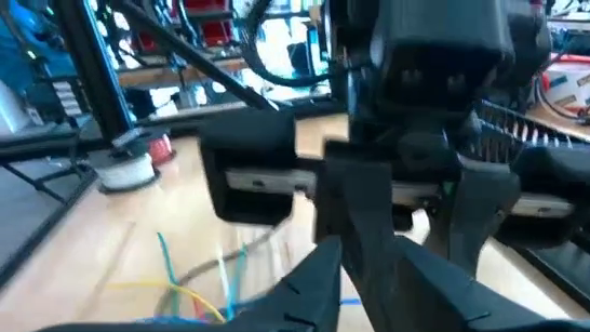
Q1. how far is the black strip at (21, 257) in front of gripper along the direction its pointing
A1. 15.2 cm from the fingertips.

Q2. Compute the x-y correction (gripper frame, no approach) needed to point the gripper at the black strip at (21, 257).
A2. The in-plane displacement from the gripper axis to the black strip at (21, 257) amounts to 27.4 cm to the left and 9.2 cm down.

